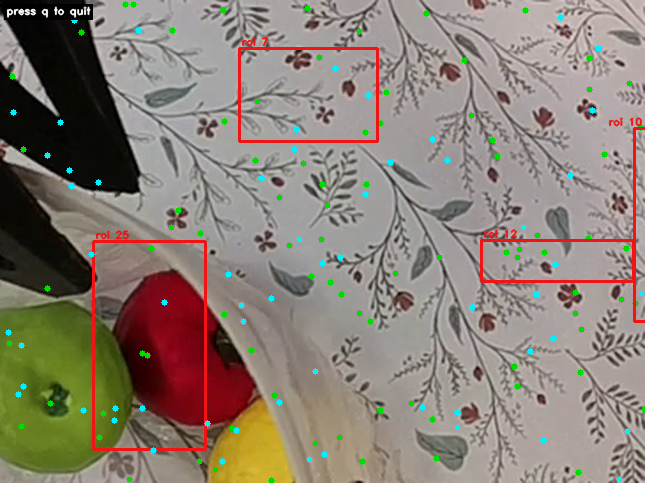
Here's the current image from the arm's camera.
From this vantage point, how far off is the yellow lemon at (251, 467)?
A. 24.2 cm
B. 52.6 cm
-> A.
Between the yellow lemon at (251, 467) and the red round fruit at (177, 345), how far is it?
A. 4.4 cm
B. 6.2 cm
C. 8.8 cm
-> B.
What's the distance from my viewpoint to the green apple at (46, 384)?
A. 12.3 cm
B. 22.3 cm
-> B.
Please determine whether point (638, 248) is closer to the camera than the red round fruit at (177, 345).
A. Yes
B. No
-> B.
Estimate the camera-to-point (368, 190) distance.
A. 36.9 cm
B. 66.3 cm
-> A.
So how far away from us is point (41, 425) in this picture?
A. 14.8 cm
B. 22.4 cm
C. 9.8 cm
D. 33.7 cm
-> B.
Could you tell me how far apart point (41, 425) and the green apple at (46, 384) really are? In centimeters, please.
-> 1.9 cm
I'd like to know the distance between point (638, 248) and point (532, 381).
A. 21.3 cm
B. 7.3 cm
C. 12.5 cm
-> C.
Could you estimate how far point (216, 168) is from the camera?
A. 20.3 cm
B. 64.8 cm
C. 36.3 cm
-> C.
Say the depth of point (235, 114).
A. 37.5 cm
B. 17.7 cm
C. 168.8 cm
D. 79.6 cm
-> A.
